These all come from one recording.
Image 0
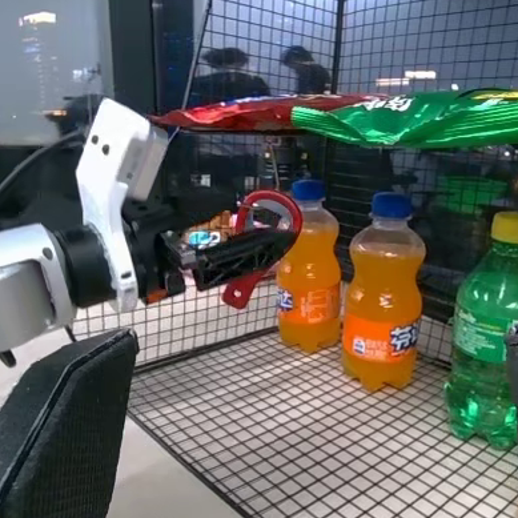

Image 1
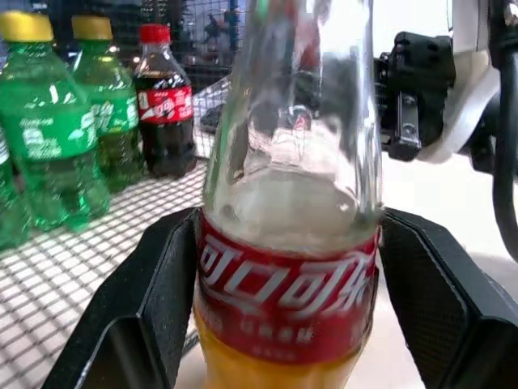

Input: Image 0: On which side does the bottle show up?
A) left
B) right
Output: B)
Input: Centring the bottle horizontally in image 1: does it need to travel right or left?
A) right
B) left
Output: A)
